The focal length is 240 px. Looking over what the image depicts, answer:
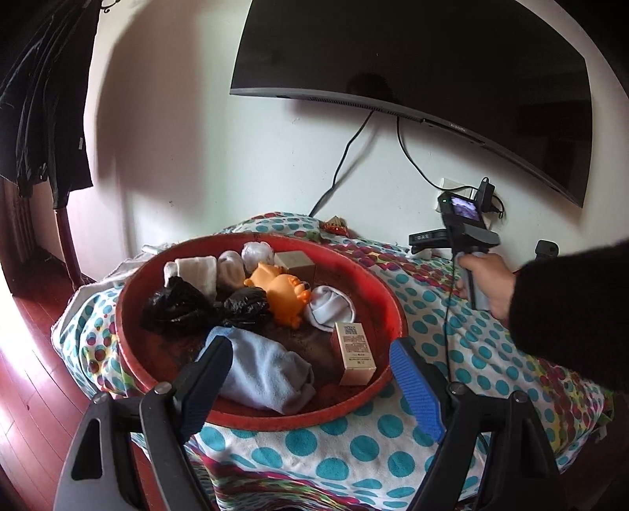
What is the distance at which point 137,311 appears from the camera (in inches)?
8.50

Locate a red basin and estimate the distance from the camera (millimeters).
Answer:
(130,315), 197 millimeters

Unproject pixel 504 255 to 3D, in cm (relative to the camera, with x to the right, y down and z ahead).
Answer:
(55.6, -4.5, 52.8)

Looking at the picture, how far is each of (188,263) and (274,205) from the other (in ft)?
1.26

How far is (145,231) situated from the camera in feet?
2.39

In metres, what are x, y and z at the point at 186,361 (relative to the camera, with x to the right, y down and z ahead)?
(-0.118, 0.086, 0.197)

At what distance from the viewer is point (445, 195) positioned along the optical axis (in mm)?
364

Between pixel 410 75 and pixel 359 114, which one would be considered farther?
pixel 359 114

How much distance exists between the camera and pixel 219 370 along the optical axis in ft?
0.31

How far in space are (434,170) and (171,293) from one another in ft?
1.89

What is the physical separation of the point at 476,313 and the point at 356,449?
0.35 m

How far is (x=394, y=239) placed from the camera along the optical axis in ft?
1.92

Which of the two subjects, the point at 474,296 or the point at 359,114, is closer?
the point at 474,296

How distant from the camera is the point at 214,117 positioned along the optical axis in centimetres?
51.9

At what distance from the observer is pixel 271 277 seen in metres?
0.27

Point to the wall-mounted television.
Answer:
(413, 55)

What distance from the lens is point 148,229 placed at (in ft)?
2.37

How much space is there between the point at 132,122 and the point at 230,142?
1.455 ft
